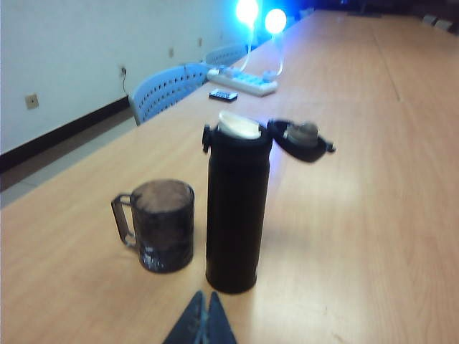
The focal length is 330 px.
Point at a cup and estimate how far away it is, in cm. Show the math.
Position in the image: (161, 204)
Endpoints: (152, 180), (152, 271)
Span in pixels = 271 − 180 = 91 px
True span ≈ 11.3 cm
Depth = focal length × true span / span in pixels = 330 × 11.3 / 91 = 41.0 cm
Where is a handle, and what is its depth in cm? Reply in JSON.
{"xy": [117, 203], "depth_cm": 41.4}
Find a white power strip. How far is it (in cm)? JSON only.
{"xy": [251, 84], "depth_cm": 113.5}
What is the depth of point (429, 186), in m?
0.637
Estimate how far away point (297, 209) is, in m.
0.549
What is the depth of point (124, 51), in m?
3.020
